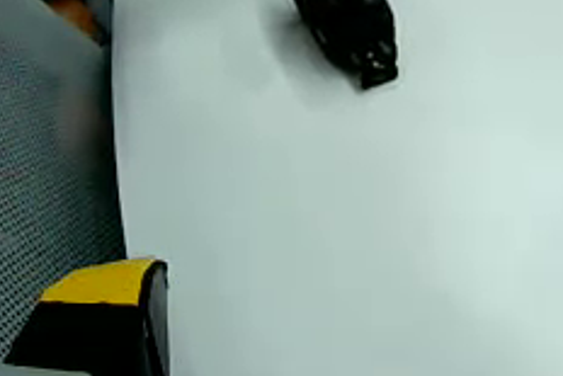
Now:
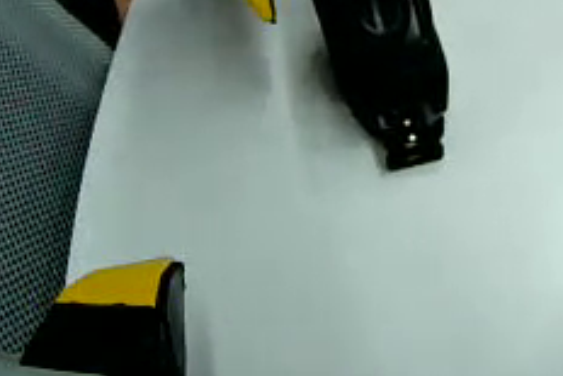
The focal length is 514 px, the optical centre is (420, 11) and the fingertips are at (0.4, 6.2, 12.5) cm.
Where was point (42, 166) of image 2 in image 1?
[72, 152]
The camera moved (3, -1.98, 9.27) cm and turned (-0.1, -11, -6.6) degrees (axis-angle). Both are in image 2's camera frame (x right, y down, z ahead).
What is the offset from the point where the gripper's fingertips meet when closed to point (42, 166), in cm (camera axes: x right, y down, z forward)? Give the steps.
Same point in image 1: (72, 152)
Lens distortion: too large to triangulate
Depth by eye ≈ 22.4 cm
Right of the camera ≈ -21.4 cm
Down from the camera ≈ 8.8 cm
From the fingertips = (right, down, depth) − fingertips = (-21.4, 8.8, 22.4) − (0.4, 6.2, 12.5) = (-21.8, 2.6, 9.9) cm
If I closed now, would that point be between the fingertips? no
